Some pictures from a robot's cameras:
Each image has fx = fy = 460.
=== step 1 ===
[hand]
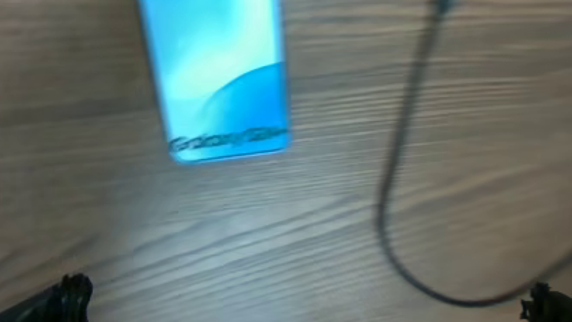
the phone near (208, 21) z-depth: 255 millimeters
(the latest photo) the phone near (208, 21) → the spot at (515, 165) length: 246 millimeters
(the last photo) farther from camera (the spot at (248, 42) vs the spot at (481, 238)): The spot at (481, 238)
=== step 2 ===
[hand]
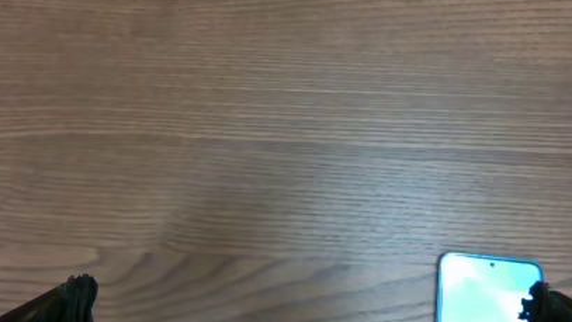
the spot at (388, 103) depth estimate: 366 millimeters
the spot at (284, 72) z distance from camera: 375 millimeters
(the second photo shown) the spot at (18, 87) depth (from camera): 384 millimeters
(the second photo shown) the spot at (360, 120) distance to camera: 364 millimeters
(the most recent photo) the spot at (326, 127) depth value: 364 millimeters
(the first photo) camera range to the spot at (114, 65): 267 millimeters
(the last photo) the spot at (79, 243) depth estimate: 355 millimeters
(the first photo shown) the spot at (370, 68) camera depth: 288 millimeters
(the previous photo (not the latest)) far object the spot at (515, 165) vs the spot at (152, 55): The spot at (515, 165)
